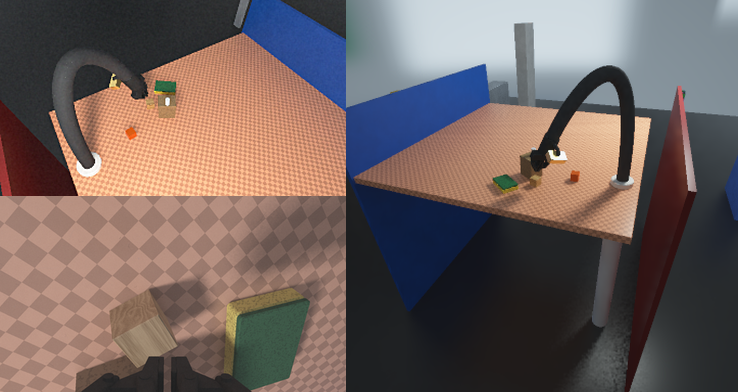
depth of the sponge at pixel 264,337 (mm):
214
distant one of the block at pixel 141,328, the spot at 68,391:
spot at 68,391
the sponge at pixel 264,337 → the block at pixel 141,328 length (mm):
114
camera depth of the spot at 86,342 (mm):
196
far object the spot at 24,239 vs the spot at 127,300:
spot at 127,300
camera range to the spot at 63,377 (mm):
208
depth reading for the spot at 259,209 (mm):
177
